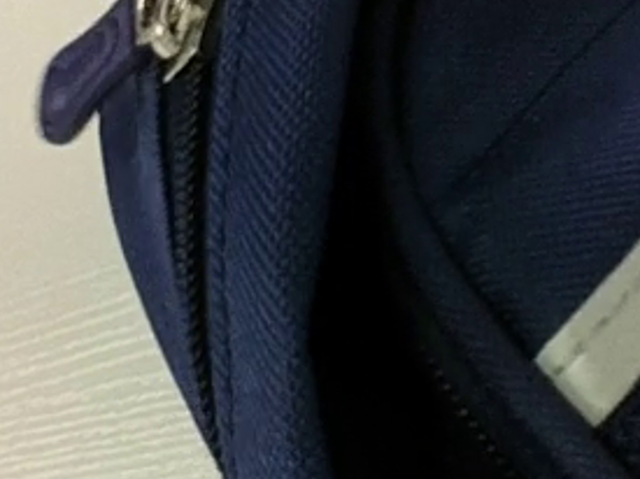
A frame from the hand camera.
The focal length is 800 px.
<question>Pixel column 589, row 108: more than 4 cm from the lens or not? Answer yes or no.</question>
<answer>Yes.</answer>
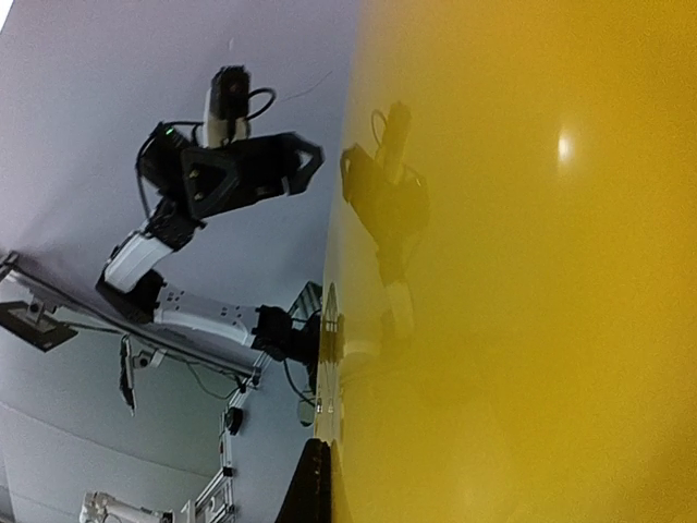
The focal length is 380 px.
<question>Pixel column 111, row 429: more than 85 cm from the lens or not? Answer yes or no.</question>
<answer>Yes.</answer>
